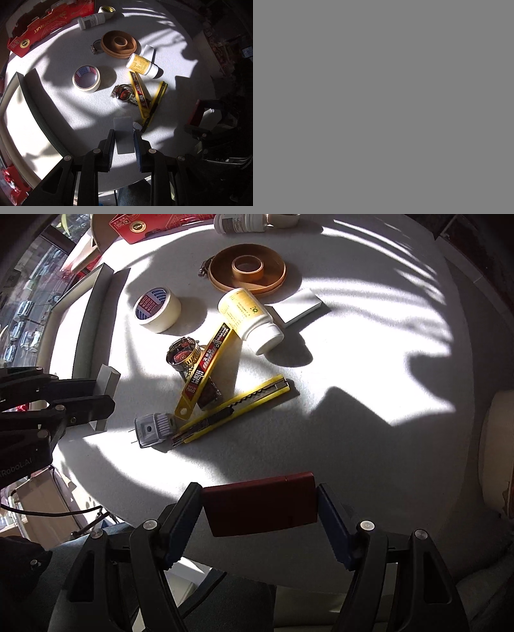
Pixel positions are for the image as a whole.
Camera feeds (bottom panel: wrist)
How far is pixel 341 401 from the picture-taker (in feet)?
0.620

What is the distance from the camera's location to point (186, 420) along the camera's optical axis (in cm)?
18.8

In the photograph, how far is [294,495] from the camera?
107mm

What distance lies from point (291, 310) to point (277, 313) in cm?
1.5

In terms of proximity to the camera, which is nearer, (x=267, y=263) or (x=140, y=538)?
(x=140, y=538)

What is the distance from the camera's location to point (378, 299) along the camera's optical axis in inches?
6.98

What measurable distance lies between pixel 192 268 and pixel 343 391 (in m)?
0.248

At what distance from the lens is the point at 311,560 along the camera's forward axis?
0.189 meters

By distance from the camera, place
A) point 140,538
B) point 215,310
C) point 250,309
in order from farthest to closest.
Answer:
1. point 215,310
2. point 250,309
3. point 140,538

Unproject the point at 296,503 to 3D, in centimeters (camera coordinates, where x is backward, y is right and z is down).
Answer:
(-10.7, 2.2, 4.0)

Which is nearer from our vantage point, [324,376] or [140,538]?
[140,538]

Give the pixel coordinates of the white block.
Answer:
(108, 384)

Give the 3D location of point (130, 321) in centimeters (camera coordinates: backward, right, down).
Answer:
(-19.8, -17.6, -15.3)

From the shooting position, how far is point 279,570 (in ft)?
0.637

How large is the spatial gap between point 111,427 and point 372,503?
33.5 centimetres

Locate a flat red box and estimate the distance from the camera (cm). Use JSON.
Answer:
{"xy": [260, 506], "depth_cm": 10.6}

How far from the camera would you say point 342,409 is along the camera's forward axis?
19.0 cm

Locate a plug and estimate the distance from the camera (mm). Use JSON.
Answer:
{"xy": [153, 429], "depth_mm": 174}

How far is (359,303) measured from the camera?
7.14 inches

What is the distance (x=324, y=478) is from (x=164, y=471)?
17.4 cm
